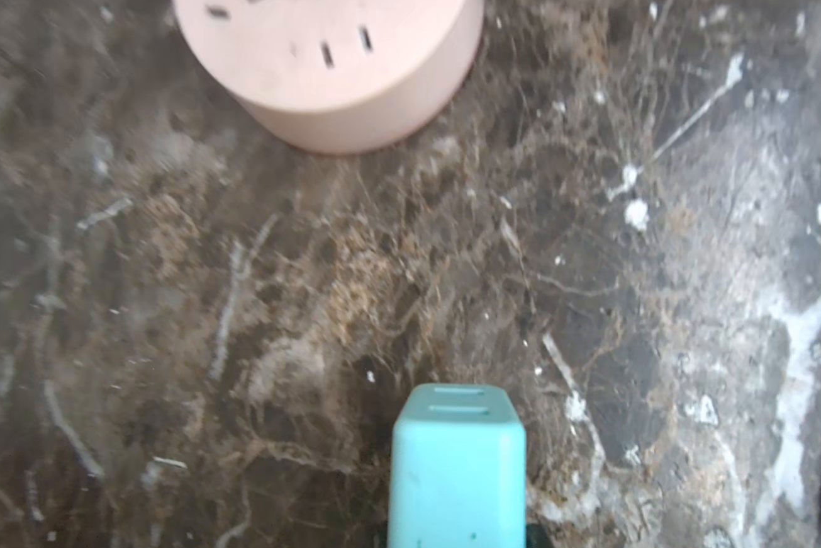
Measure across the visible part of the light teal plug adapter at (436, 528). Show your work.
Physical size ≈ 2.6 cm
Edge pixels: (388, 528), (525, 530)
Apparent size = √((525 - 388)² + (530 - 528)²) = 137 px
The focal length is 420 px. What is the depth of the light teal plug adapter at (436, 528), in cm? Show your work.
Distance = focal length × physical size / apparent size = 420 × 2.6 / 137 = 8.0 cm
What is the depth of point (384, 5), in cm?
12.9
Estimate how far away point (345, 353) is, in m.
0.15
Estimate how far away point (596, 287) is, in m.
0.14
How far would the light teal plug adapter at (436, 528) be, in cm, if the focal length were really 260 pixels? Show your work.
Distance = focal length × physical size / apparent size = 260 × 2.6 / 137 = 4.9 cm
